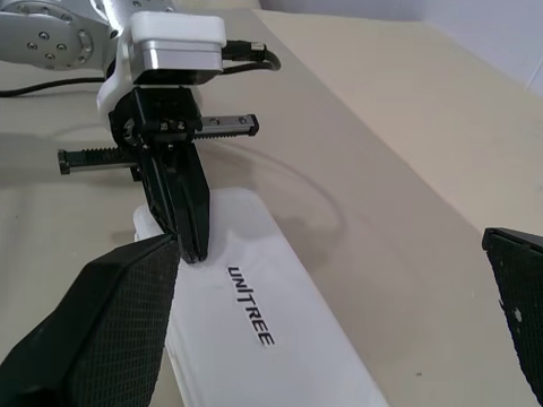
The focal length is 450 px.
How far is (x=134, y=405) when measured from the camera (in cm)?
7.4

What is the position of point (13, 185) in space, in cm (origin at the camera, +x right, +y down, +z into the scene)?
(-19.1, -1.3, 33.9)

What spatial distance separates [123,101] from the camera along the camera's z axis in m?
0.263

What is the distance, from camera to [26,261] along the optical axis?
0.943 feet

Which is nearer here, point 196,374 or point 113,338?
point 113,338

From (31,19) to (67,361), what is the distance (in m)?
0.281

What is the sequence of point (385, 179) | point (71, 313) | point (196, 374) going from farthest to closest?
point (385, 179) → point (196, 374) → point (71, 313)

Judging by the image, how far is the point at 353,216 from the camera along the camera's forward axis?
361 mm

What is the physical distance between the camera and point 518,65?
73.0 cm

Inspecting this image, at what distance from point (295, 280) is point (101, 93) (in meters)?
0.162

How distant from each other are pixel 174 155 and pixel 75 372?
8.57 inches

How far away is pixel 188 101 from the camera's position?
26.4 cm

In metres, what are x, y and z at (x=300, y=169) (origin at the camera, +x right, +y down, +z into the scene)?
(0.026, -0.031, 0.405)

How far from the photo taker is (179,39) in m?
0.222

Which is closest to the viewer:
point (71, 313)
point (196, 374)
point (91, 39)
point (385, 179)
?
point (71, 313)

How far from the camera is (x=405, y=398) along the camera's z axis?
0.233 meters

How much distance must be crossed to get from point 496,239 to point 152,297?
7.3 cm

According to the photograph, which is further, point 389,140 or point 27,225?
point 389,140

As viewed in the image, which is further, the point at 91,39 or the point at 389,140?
the point at 389,140

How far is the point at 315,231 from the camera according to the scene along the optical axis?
1.107ft

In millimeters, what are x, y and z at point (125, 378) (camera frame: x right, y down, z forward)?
(-23, 28, 71)

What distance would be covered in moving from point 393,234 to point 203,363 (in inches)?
7.58

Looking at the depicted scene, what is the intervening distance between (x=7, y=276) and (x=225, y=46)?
0.191 metres
